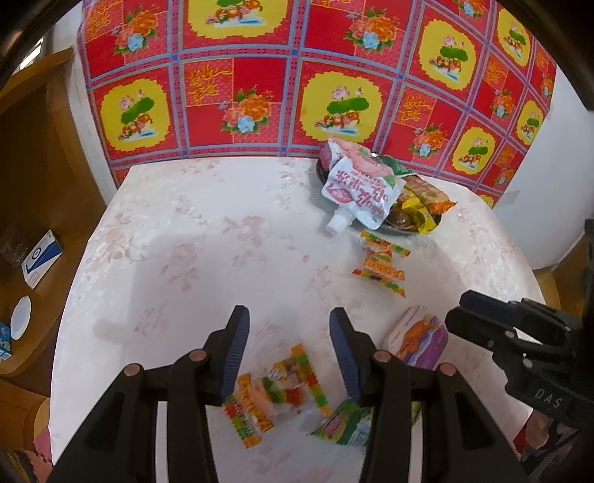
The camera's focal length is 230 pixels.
Prompt: which is deeper the spot at pixel <424, 125> or the table located at <185, 242>
Response: The spot at pixel <424, 125>.

Prompt: How much more distant than the green snack wrapper located at <349, 427> is the spot at pixel <196, 128>?
Response: Around 16.0 centimeters.

Prompt: Quick one: how much further out is the spot at pixel <345, 104> than the blurred burger gummy packet located at <274, 394>?
Response: Around 14.4 centimeters.

